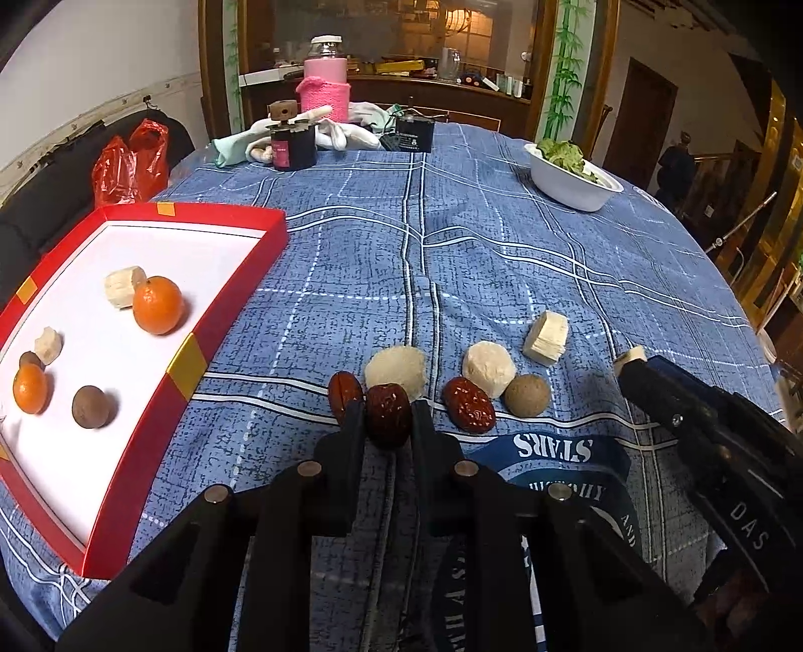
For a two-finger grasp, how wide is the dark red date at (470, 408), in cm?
About 2.0 centimetres.

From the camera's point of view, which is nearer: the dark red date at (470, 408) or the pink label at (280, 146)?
The dark red date.

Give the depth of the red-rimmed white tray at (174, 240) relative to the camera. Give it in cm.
About 21.9 centimetres.

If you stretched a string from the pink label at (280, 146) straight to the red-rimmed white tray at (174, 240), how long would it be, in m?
About 0.178 metres.

